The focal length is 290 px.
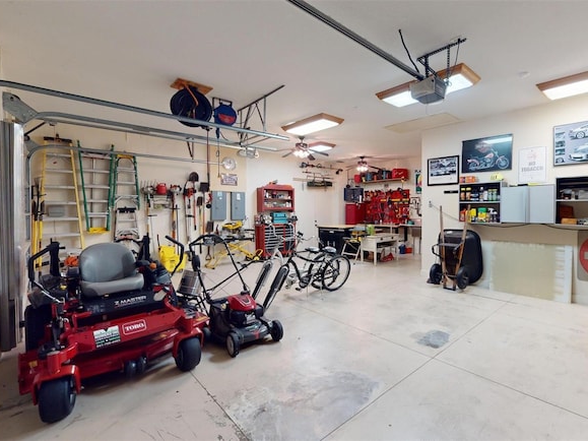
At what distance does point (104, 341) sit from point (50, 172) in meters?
4.47

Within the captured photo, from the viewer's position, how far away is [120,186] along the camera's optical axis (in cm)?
583

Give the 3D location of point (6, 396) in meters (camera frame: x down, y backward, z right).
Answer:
(1.31, -2.14, -2.14)

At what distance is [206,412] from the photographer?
1979 millimetres

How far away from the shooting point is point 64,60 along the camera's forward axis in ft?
10.1

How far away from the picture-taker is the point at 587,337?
3030 millimetres

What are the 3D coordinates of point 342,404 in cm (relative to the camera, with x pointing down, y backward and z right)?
(131, -204, 35)

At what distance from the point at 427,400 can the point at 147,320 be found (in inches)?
89.7

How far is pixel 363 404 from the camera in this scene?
203 centimetres

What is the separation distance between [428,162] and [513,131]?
55.0 inches

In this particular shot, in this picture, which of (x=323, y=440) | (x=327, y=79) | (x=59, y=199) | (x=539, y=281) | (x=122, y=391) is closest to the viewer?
(x=323, y=440)

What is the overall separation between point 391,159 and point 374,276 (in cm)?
499

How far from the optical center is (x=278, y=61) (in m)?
3.12

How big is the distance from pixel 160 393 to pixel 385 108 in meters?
4.61

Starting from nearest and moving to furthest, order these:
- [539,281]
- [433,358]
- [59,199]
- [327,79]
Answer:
[433,358], [327,79], [539,281], [59,199]

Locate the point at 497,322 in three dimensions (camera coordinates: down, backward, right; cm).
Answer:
(123, -345, 246)

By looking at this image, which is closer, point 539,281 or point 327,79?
point 327,79

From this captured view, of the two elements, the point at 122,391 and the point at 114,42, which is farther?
the point at 114,42

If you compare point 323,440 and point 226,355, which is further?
point 226,355

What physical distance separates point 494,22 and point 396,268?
5.04 meters

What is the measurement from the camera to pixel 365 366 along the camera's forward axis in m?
2.53

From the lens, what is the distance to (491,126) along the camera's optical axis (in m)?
4.87

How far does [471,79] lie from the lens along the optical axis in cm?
328
